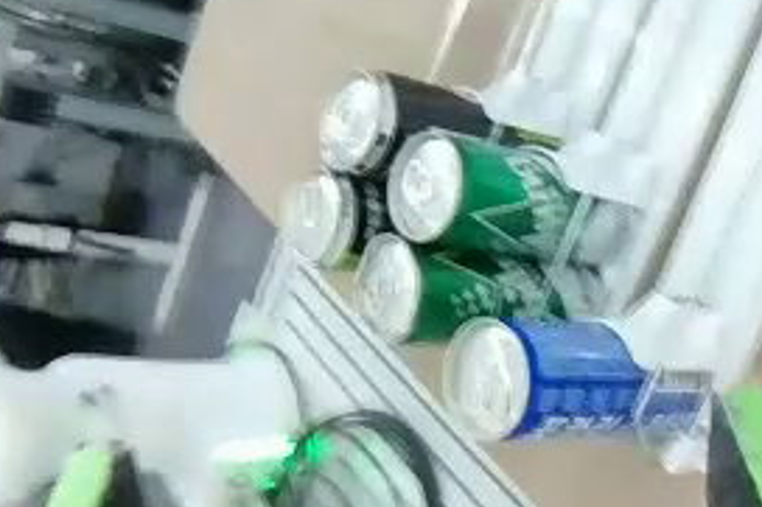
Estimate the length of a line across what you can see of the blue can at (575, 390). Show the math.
True size ≈ 4.9 cm
Opposite edges: (575, 320), (575, 432)
Size in pixels = 432 - 320 = 112 px
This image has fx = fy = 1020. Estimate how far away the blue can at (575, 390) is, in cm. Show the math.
Distance = focal length * true size / size in pixels = 1020 * 4.9 / 112 = 44.6 cm
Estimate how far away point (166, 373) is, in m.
0.955
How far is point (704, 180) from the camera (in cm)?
52.0
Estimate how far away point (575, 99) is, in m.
0.596
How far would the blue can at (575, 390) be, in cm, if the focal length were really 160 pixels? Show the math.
Distance = focal length * true size / size in pixels = 160 * 4.9 / 112 = 7.0 cm
